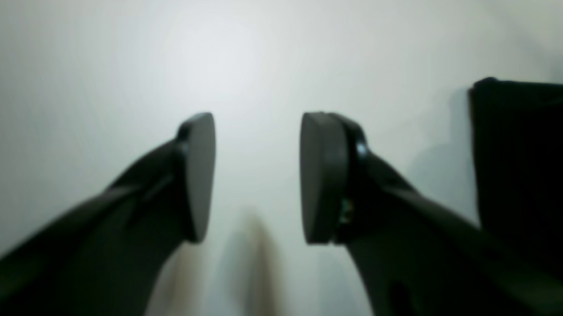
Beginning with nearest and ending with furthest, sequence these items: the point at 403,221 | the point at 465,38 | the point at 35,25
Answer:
the point at 403,221
the point at 35,25
the point at 465,38

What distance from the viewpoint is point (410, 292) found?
0.232ft

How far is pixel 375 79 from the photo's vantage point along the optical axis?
0.220 metres

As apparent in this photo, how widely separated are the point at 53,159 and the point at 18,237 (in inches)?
1.72

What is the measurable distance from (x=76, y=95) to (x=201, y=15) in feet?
0.300

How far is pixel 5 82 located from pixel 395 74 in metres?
0.247

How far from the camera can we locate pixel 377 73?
221 millimetres

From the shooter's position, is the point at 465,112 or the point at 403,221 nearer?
the point at 403,221

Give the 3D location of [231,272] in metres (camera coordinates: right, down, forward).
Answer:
(-0.028, 0.065, 0.176)

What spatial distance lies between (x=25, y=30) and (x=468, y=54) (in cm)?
30.1

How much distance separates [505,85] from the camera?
228mm

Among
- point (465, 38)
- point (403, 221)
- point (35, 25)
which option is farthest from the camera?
point (465, 38)

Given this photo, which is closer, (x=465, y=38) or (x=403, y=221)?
(x=403, y=221)

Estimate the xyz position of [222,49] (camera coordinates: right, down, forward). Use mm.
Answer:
(-39, -70, 197)

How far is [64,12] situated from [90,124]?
0.243 ft

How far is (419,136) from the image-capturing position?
0.717 ft

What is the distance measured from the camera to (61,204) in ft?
0.524

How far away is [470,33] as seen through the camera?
0.244 metres

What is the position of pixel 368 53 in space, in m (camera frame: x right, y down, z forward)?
(0.061, -0.074, 0.222)

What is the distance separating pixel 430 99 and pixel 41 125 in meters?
0.250

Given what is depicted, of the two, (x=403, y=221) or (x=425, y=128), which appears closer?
(x=403, y=221)

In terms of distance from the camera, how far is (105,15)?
0.183 m

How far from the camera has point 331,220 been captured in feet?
0.302
